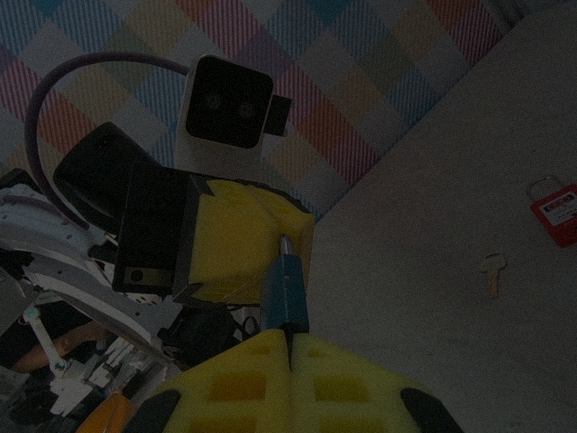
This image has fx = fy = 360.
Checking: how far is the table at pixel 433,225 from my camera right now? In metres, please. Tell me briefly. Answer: The depth of the table at pixel 433,225 is 0.446 m.
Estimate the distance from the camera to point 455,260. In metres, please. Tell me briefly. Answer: The photo places point 455,260 at a depth of 0.377 m.
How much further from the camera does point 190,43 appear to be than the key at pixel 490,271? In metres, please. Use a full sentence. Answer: From the viewpoint, point 190,43 is farther than the key at pixel 490,271 by approximately 0.312 m.
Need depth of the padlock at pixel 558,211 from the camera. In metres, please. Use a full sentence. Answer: The camera depth at the padlock at pixel 558,211 is 0.300 m.
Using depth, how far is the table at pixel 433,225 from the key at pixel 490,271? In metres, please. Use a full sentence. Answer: The distance of the table at pixel 433,225 from the key at pixel 490,271 is about 0.119 m.
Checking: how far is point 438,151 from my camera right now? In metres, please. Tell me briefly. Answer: Measured from the camera, point 438,151 is 0.563 m away.
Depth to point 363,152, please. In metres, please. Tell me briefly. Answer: The depth of point 363,152 is 0.749 m.
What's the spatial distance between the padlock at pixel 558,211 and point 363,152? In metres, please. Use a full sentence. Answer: The distance from the padlock at pixel 558,211 to point 363,152 is 0.473 m.
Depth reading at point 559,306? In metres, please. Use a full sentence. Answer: In this image, the depth of point 559,306 is roughly 0.268 m.
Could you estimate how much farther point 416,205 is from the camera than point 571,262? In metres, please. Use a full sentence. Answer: Along the optical axis, point 416,205 is offset behind point 571,262 by 0.217 m.
